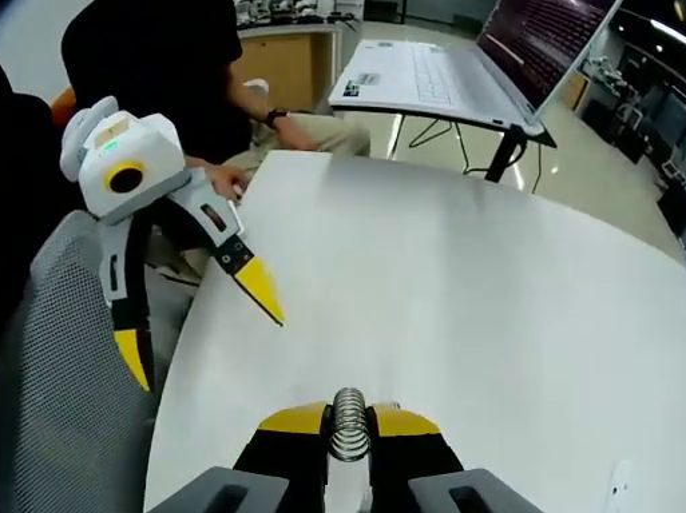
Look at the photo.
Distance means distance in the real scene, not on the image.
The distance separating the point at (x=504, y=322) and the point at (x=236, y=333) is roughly 12 inches.
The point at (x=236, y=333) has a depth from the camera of 11 inches.
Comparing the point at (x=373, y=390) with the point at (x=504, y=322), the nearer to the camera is the point at (x=373, y=390).
